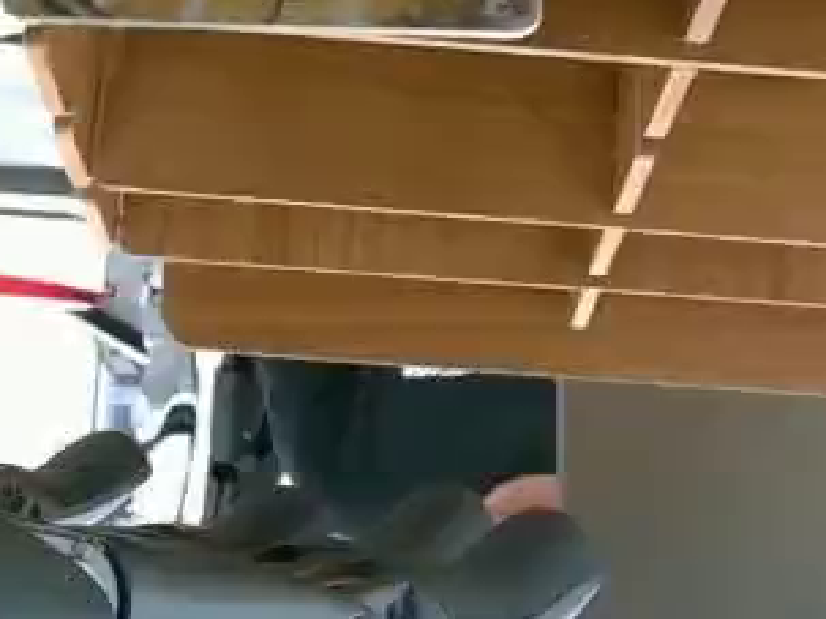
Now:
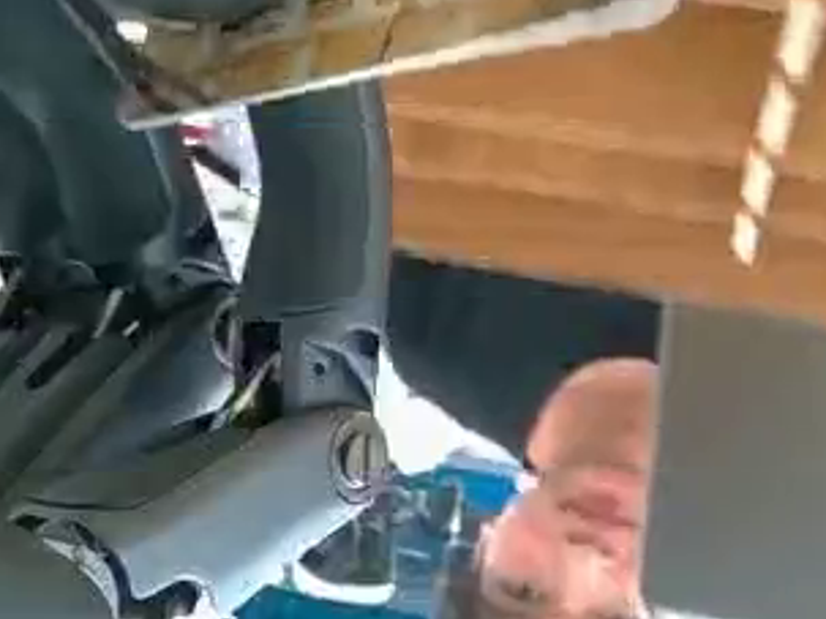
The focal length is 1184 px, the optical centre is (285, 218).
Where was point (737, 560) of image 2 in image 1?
out of view
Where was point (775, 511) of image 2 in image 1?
[677, 580]
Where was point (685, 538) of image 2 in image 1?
[597, 615]
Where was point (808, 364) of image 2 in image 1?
[690, 438]
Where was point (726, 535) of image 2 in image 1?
[634, 608]
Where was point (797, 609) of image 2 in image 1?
out of view
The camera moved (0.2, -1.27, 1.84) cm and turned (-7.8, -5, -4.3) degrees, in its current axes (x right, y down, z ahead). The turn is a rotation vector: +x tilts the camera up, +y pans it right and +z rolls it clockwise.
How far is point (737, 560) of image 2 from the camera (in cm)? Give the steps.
In image 1: out of view, so can't triangulate
Depth by eye: about 31.2 cm
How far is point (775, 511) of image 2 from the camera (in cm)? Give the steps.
In image 1: (677, 580)
Lens distortion: small
Without the rotation = (677, 580) rotated by (7.8, 5, 4.3) degrees = (757, 450)
Shift in y = 450 - 511 = -61 px
Pixels from centre = 450 - 218 = 232 px
Depth = (focal length * move down - pixels from centre * move ahead) / shift = (1184 * (-1.27) - 232 * 1.84) / (-61) = (-1503.68 - 426.88) / (-61) = -1930.56 / (-61) = 31.6 cm
